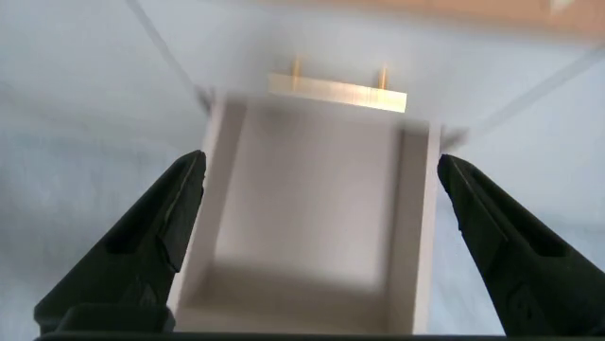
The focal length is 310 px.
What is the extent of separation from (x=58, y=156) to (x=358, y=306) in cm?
103.1

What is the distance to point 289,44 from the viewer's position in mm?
324

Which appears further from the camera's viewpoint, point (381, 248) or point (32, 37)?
point (381, 248)

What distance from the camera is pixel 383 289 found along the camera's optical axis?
559 mm

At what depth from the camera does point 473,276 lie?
3.032 ft

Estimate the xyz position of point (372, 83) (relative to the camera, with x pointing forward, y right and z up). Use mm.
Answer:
(378, 88, 106)

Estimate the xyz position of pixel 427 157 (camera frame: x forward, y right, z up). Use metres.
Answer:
(0.478, 0.196, 0.020)

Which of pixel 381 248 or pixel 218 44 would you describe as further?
pixel 381 248

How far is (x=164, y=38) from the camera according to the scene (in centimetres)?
33.7

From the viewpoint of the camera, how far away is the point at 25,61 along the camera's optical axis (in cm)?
43.8

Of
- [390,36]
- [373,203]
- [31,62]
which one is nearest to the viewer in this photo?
[390,36]

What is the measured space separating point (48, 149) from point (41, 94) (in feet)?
1.790

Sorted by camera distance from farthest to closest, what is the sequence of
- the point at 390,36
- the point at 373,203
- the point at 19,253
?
the point at 19,253
the point at 373,203
the point at 390,36

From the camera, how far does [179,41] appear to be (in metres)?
0.340

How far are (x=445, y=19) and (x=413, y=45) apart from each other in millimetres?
56

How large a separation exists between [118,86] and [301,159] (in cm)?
33.9

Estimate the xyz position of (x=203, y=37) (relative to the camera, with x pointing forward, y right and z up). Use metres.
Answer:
(0.330, -0.105, 0.143)

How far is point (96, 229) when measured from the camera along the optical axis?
3.086ft

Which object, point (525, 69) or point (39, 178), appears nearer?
point (525, 69)

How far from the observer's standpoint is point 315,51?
33.1 centimetres

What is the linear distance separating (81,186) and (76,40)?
768mm

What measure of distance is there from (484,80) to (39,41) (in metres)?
0.534

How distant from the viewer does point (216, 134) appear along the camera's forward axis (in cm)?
48.4
